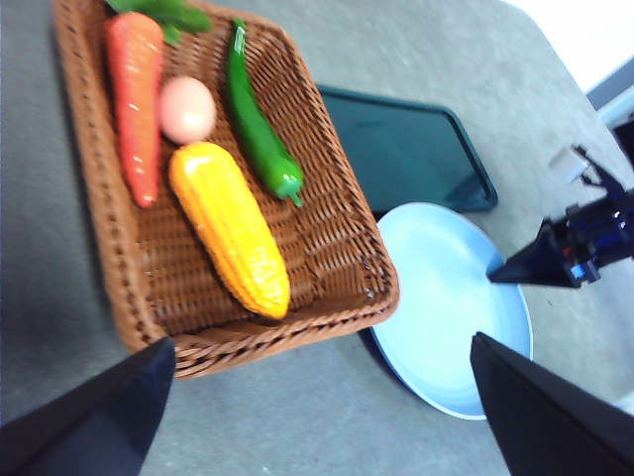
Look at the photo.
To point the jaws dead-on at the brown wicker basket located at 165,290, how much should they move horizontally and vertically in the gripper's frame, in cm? To line the gripper up with the brown wicker basket located at 165,290 in its own frame, it should move 10.7cm to the left and 6.7cm down.
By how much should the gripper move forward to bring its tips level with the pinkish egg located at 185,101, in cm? Around 24.8cm to go.
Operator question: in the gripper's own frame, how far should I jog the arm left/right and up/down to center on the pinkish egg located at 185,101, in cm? The in-plane displacement from the gripper axis to the pinkish egg located at 185,101 amounts to 10.5cm to the left and 4.9cm up.
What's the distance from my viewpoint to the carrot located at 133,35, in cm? Somewhere near 31.9cm.
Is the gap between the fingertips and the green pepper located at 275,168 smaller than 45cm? Yes.
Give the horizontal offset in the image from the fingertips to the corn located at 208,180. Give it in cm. For the corn located at 208,180: 8.0cm to the left.
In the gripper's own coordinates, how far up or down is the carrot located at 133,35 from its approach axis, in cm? The gripper's vertical error to the carrot located at 133,35, expressed in its own frame, is 9.4cm up.
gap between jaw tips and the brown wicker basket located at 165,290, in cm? Roughly 20.8cm.
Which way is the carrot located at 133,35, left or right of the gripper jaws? The answer is left.
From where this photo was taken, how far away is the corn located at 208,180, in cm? Maybe 30.7cm.
